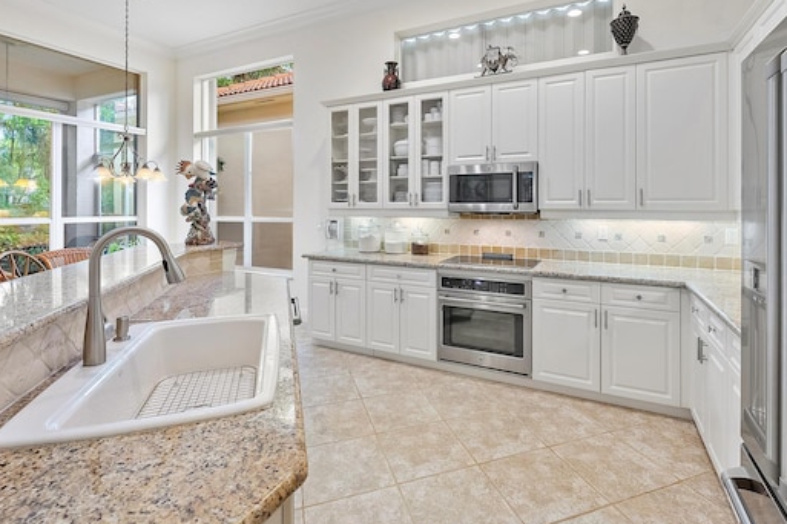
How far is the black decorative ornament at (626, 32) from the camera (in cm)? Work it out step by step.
Endpoints: (636, 15), (620, 53)
Physical size ≈ 30.6 cm
Size in the image = √((636 - 620)² + (53 - 15)²) = 41 px
Focal length ≈ 420 px
Depth = focal length × physical size / size in the image = 420 × 30.6 / 41 = 313.5 cm
